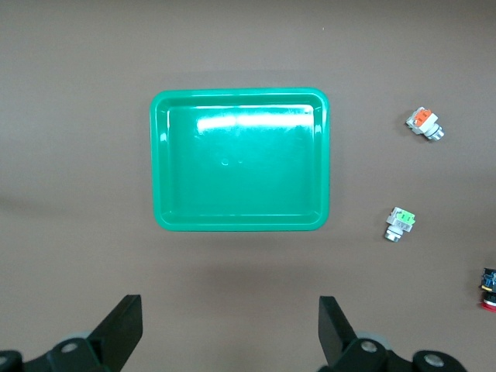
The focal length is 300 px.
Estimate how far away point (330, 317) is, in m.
0.13
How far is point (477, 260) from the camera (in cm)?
58.4
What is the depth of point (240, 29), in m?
0.56
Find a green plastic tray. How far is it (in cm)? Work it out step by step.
Location: (240, 155)
Endpoints: (152, 159), (328, 159)
Span in the image = 328 − 152 = 176 px
Physical span ≈ 32.7 cm
Depth = focal length × physical span / span in the image = 300 × 32.7 / 176 = 55.7 cm
